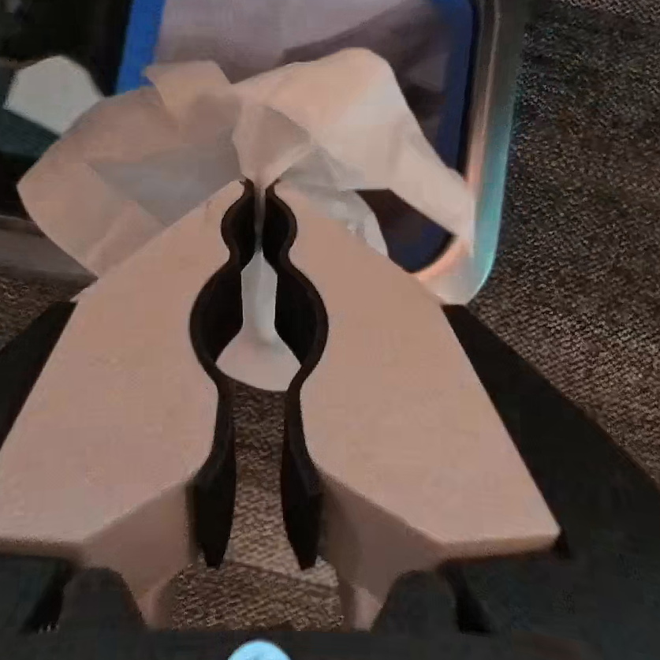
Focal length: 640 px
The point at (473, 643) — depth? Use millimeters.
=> about 58mm
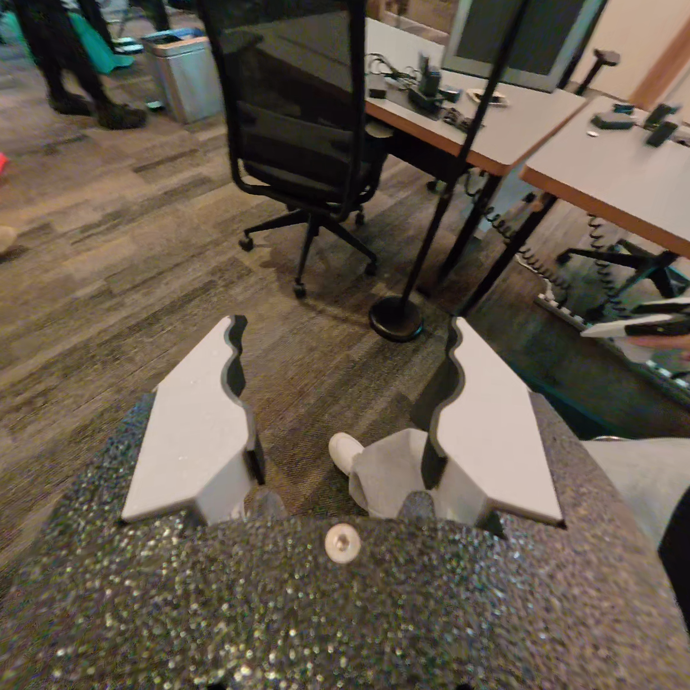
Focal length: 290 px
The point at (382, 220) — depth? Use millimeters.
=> about 1684mm
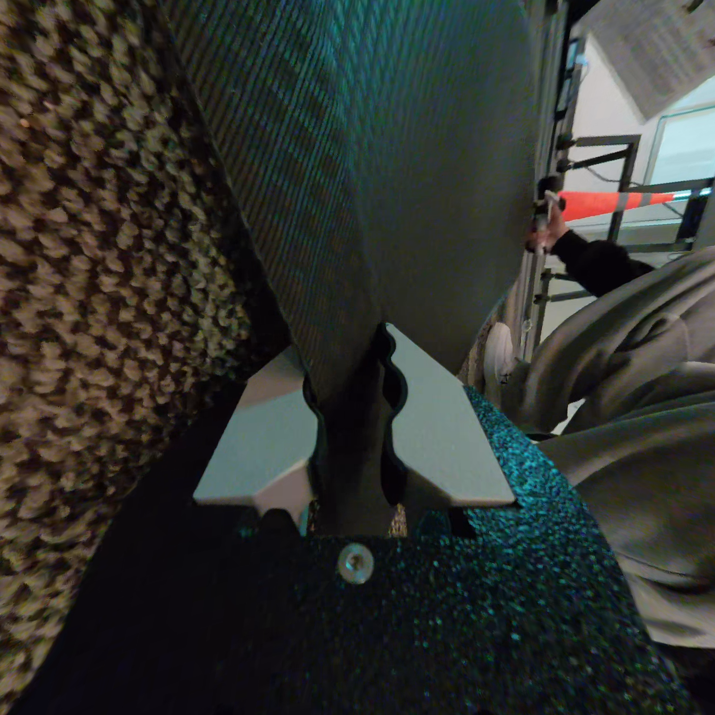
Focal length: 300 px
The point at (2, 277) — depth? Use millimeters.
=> about 68mm
